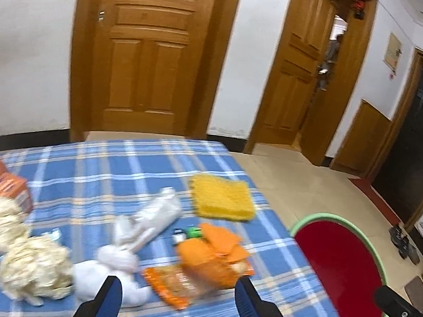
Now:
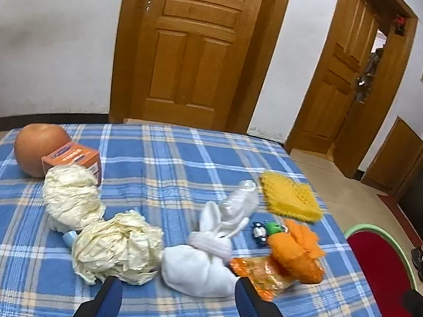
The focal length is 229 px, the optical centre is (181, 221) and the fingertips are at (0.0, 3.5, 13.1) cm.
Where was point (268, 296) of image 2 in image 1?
[183, 303]
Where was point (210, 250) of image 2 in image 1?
[109, 264]
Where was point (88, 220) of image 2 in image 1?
[14, 244]
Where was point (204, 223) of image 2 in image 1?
[116, 236]
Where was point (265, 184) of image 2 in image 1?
[194, 187]
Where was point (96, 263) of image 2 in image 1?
[13, 283]
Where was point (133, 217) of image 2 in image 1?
[41, 240]
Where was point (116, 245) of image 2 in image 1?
[28, 266]
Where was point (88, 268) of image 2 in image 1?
[11, 287]
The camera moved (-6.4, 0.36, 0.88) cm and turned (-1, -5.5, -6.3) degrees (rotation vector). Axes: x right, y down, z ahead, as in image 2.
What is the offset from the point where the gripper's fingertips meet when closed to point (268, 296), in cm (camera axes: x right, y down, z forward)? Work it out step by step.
Same point in image 1: (183, 303)
Lens distortion: too large to triangulate
Depth by eye ≈ 18.2 cm
Right of the camera ≈ 7.6 cm
Down from the camera ≈ 6.5 cm
From the fingertips = (right, down, depth) - fingertips = (7.6, 6.5, 18.2) - (0.0, 3.5, 13.1) = (7.6, 3.0, 5.1) cm
Would the fingertips close on that exact spot? no
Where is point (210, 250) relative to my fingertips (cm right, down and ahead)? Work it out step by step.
Same point in image 1: (109, 264)
Lens distortion: small
Corrected for the turn = (109, 264) rotated by (1, 5.5, 6.3) degrees = (129, 252)
Parallax in x = 129 - 210 = -81 px
Pixels from centre = 129 - 181 = -52 px
Depth = (focal length · move right - pixels from centre · move ahead) / parallax = (229 · (-6.4) - (-52) · 0.88) / (-81) = (-1465.6 - (-45.76)) / (-81) = -1419.84 / (-81) = 17.5 cm
Right of the camera = (x - centre x) · depth / focal length = (210 - 181) · 17.5 / 229 = 2.2 cm
Down from the camera = (y - centre y) · depth / focal length = (250 - 221) · 17.5 / 229 = 2.2 cm
From the fingertips = (right, down, depth) - fingertips = (2.2, 2.2, 17.5) - (0.0, 3.5, 13.1) = (2.2, -1.3, 4.4) cm
Would the fingertips close on that exact spot? no
